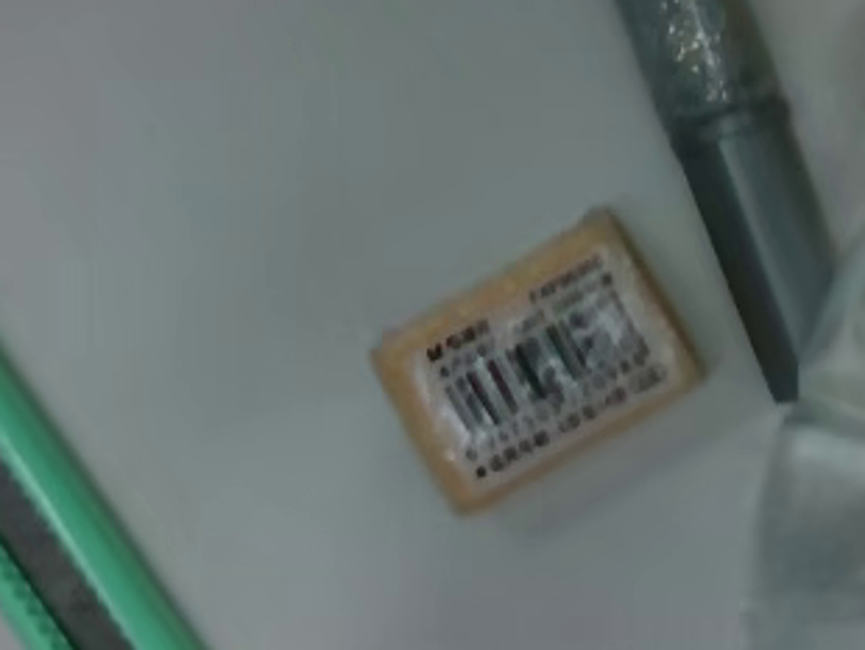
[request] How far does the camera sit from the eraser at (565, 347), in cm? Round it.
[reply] 19
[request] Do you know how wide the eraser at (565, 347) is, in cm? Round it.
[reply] 2
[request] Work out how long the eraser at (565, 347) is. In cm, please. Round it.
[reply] 3
